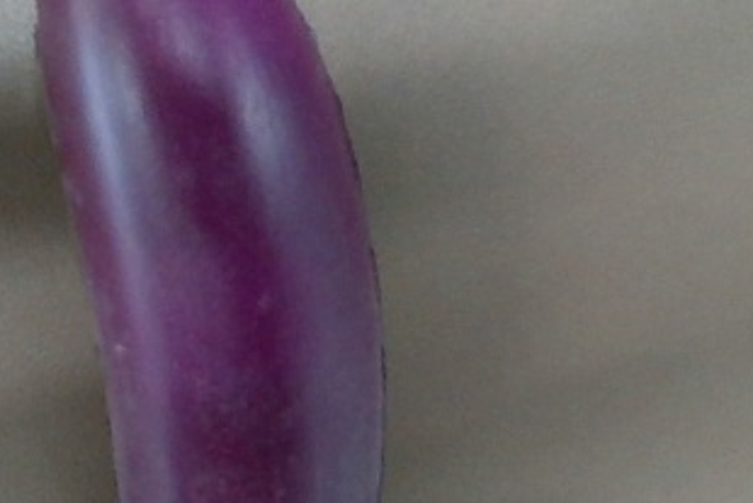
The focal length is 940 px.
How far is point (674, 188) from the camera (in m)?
0.179
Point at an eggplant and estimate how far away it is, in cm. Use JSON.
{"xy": [207, 161], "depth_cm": 11.2}
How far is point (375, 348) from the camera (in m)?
0.136
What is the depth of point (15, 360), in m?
0.150
